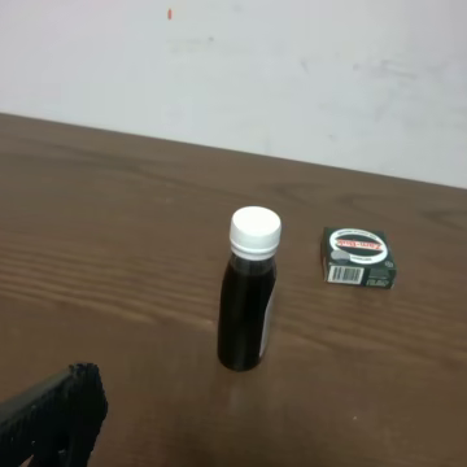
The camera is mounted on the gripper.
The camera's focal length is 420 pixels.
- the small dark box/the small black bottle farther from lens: The small dark box
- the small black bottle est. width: 3.2 centimeters
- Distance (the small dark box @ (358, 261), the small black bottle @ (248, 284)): 14.9 centimeters
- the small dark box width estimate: 6.5 centimeters
